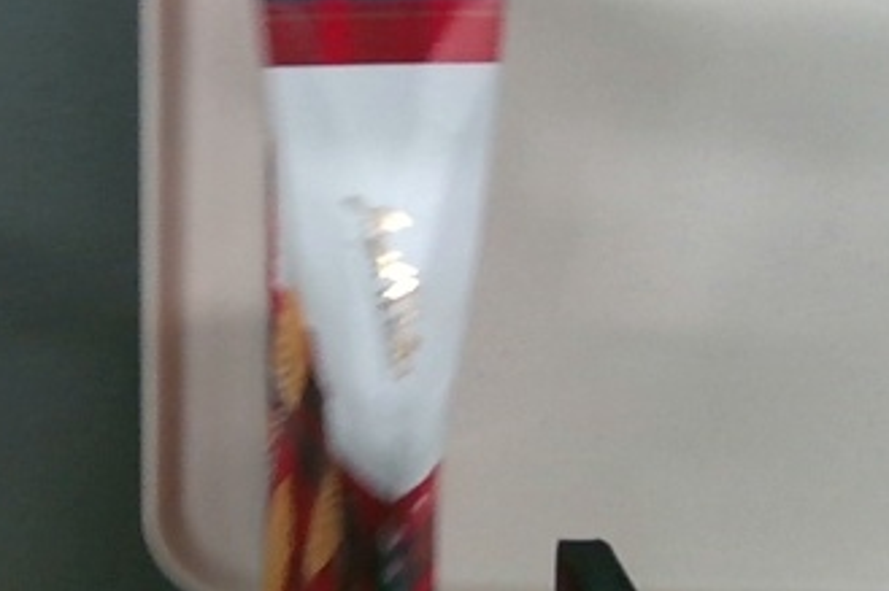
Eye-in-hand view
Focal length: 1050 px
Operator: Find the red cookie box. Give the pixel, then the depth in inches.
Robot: (374,365), 6.9 inches
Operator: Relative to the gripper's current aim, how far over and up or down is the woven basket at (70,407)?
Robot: I don't see any woven basket in this image.
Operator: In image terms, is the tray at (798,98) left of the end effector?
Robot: No.
